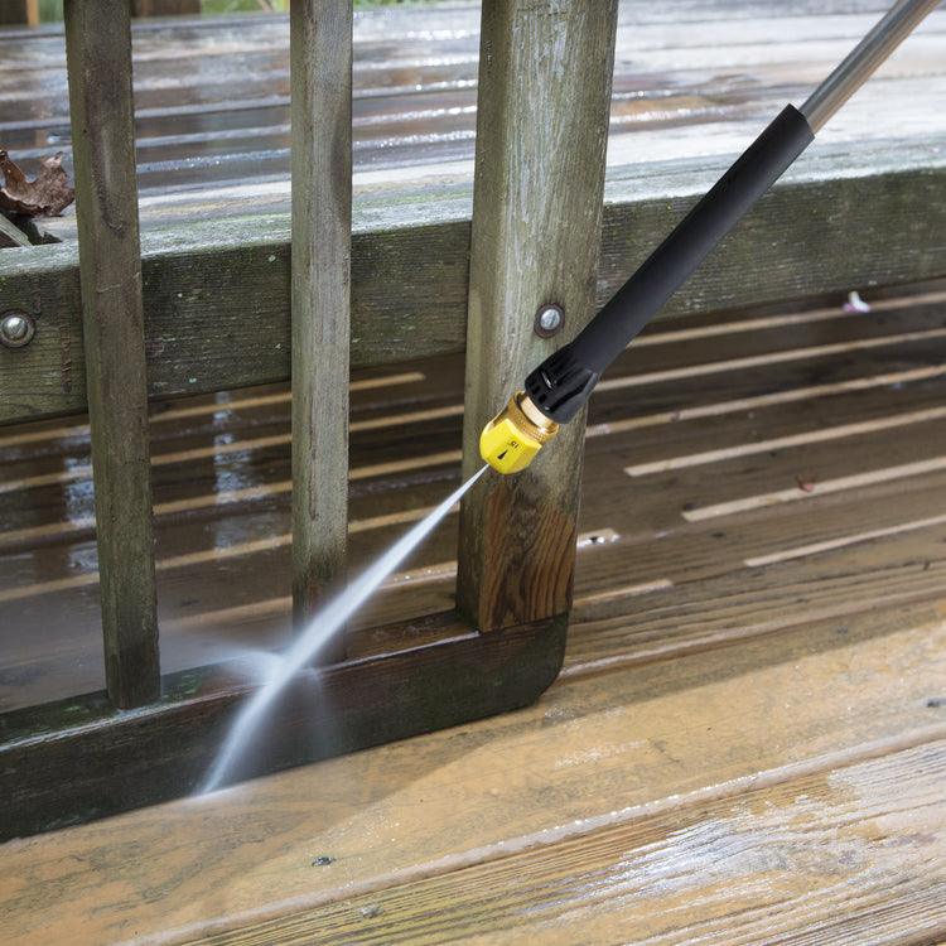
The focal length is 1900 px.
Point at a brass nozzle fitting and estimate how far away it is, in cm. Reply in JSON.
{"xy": [516, 435], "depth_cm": 112.7}
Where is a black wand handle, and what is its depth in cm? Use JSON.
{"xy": [665, 269], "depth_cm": 112.4}
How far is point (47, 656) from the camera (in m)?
1.49
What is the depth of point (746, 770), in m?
1.38
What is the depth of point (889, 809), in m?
1.34
